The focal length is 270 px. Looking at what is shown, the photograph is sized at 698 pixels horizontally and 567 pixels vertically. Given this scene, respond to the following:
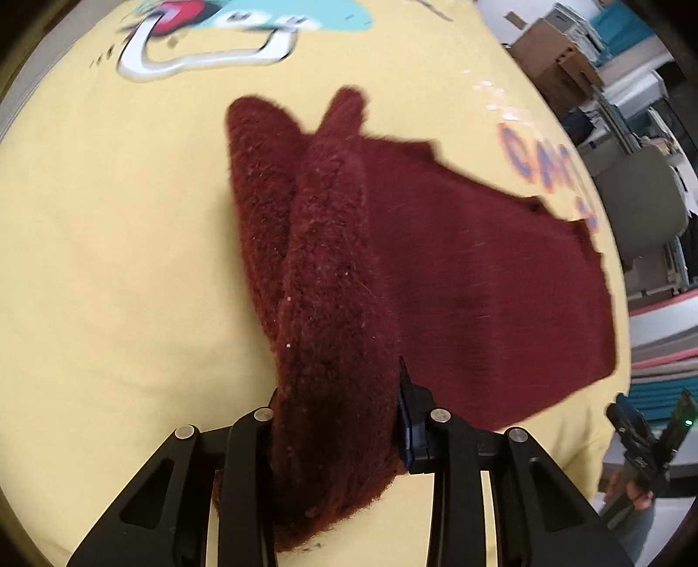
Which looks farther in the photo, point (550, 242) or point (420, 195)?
point (550, 242)

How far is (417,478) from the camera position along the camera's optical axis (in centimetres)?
17.2

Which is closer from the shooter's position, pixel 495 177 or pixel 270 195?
pixel 270 195

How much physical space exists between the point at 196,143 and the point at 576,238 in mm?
439

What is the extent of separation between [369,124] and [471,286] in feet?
0.553

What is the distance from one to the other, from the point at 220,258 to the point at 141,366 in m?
0.089

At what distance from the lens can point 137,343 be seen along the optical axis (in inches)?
5.05

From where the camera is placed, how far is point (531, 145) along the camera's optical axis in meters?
0.323

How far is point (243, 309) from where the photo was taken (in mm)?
155

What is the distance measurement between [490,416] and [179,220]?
266 millimetres

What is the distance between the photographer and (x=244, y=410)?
5.69 inches

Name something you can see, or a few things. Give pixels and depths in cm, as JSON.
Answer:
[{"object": "sweater", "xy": [331, 279], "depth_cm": 8.5}]

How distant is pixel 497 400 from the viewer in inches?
6.82

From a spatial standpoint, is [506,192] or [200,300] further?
[506,192]

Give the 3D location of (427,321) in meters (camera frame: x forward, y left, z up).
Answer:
(0.162, -0.047, -0.017)

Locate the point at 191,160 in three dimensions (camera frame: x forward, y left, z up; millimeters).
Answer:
(158, 120, 100)

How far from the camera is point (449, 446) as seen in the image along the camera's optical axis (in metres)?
0.061

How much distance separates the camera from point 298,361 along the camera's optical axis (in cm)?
7.6
